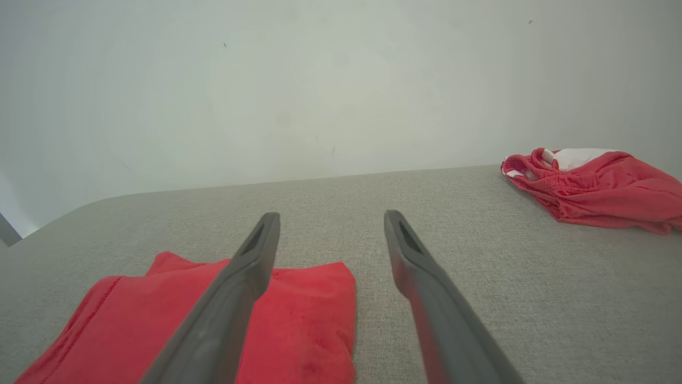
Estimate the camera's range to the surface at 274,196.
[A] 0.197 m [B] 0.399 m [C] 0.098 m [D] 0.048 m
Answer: B
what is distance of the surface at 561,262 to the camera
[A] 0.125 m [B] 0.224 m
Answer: B
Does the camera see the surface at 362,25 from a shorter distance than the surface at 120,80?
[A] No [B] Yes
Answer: B
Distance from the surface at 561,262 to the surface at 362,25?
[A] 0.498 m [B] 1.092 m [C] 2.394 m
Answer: A
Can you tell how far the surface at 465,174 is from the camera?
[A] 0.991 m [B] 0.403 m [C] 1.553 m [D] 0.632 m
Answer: B
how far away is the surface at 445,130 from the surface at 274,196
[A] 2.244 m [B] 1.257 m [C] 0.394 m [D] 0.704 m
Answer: C
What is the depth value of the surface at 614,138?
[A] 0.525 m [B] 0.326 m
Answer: A
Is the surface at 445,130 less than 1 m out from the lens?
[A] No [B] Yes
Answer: B
